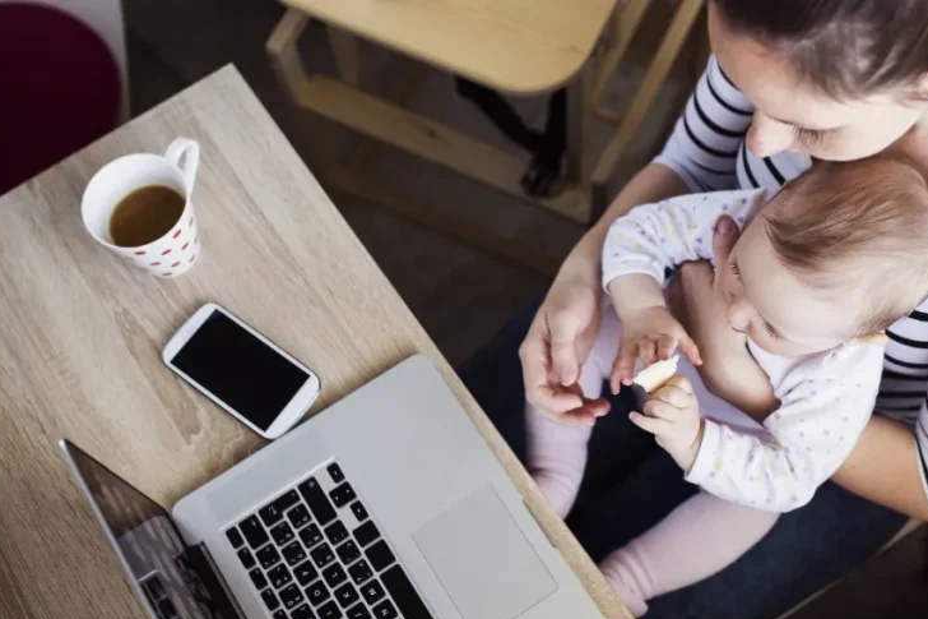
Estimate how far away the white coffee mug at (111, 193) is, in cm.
81.5
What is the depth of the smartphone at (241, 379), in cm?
80.4
